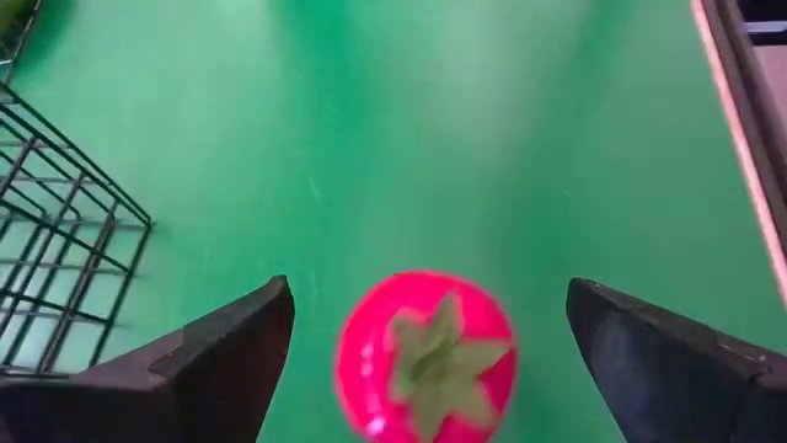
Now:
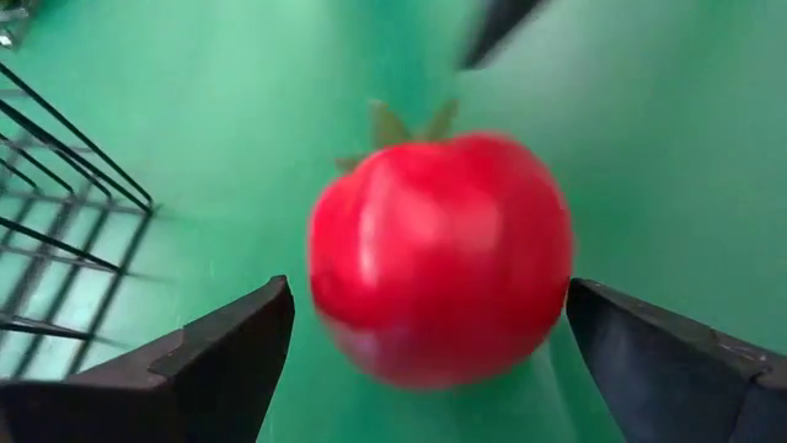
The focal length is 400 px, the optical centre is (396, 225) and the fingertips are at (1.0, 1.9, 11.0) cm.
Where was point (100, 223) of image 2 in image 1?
[107, 238]
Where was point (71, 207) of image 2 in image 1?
[80, 227]
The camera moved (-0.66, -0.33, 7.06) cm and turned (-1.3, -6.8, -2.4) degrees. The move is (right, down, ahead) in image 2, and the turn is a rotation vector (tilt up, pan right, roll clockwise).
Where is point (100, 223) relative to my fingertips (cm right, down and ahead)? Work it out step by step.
In image 1: (107, 238)
Lens distortion: small
With the camera's turn undone = (107, 238) rotated by (1.3, 6.8, 2.4) degrees = (174, 218)
Shift in x = 174 − 100 = 74 px
Pixels from centre = 174 − 396 = -222 px
Depth = (focal length × move right − pixels from centre × move ahead) ÷ shift = (400 × (-0.66) − (-222) × 7.06) ÷ 74 = (-264 − (-1567.32)) ÷ 74 = 1303.32 ÷ 74 = 17.6 cm
Right of the camera ≈ -13.2 cm
Down from the camera ≈ -0.1 cm
Offset = (right, down, depth) − fingertips = (-13.2, -0.1, 17.6) − (1.0, 1.9, 11.0) = (-14.2, -2.0, 6.6) cm
Between the fingers? no
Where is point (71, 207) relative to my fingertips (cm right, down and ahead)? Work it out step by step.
In image 1: (80, 227)
Lens distortion: small
With the camera's turn undone = (80, 227) rotated by (1.3, 6.8, 2.4) degrees = (151, 207)
Shift in x = 151 − 71 = 80 px
Pixels from centre = 151 − 396 = -245 px
Depth = (focal length × move right − pixels from centre × move ahead) ÷ shift = (400 × (-0.66) − (-245) × 7.06) ÷ 80 = (-264 − (-1729.7)) ÷ 80 = 1465.7 ÷ 80 = 18.3 cm
Right of the camera ≈ -15.1 cm
Down from the camera ≈ -0.9 cm
Offset = (right, down, depth) − fingertips = (-15.1, -0.9, 18.3) − (1.0, 1.9, 11.0) = (-16.1, -2.8, 7.3) cm
Between the fingers? no
